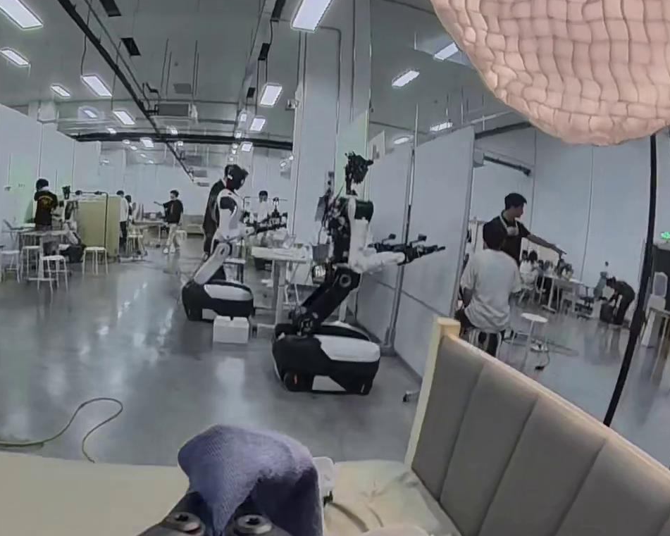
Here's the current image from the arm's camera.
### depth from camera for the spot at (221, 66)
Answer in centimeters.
Its depth is about 652.2 centimeters.

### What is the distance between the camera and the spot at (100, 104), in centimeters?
Depth: 596.3 centimeters.

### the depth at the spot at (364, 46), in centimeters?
About 562.8 centimeters.

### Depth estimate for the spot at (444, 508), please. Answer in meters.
Looks like 0.773 meters.

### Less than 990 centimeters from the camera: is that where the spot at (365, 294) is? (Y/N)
Y.

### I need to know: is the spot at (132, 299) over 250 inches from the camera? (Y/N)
N.

